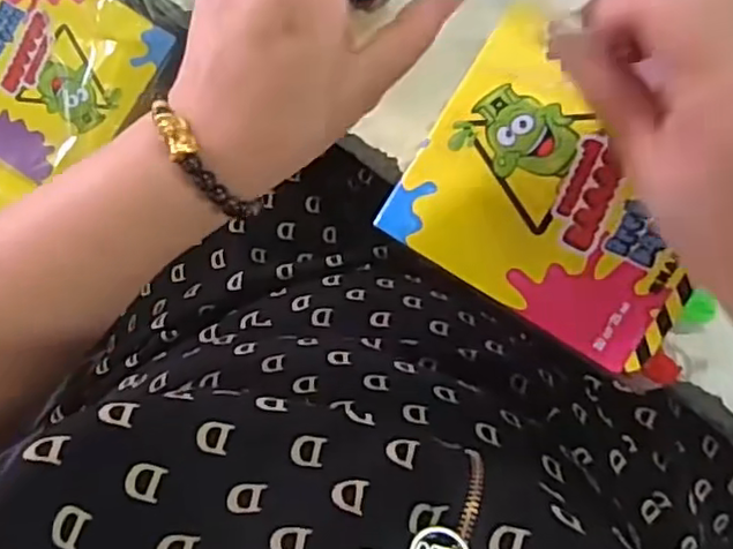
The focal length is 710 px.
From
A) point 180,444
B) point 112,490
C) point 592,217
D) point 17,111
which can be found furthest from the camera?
point 17,111

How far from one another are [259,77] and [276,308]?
0.681 feet

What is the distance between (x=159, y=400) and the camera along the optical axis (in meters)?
0.243

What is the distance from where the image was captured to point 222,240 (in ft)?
1.516

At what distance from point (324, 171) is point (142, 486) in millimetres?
300

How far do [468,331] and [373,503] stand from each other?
18.9cm

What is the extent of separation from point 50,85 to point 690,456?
47.0 centimetres

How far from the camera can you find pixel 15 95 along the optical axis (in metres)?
0.432

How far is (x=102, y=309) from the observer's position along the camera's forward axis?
0.310m

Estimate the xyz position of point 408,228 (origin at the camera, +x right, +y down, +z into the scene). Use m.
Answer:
(0.017, -0.023, 0.339)

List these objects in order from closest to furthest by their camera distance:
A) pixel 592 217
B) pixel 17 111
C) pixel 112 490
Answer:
pixel 112 490 → pixel 592 217 → pixel 17 111

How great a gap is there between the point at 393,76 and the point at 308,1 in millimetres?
53

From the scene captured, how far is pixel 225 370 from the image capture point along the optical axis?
14.66 inches

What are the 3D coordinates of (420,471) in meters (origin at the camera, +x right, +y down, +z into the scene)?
(0.017, 0.068, 0.267)

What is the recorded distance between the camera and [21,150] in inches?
17.08

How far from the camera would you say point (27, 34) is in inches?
16.92

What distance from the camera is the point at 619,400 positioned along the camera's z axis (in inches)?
18.50

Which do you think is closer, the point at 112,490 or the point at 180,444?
the point at 112,490

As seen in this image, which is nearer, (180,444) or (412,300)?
(180,444)

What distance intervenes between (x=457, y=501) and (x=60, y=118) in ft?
1.118

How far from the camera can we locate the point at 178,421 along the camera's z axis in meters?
0.241

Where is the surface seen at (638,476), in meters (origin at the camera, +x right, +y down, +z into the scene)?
(0.152, 0.113, 0.456)

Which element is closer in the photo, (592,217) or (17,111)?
(592,217)
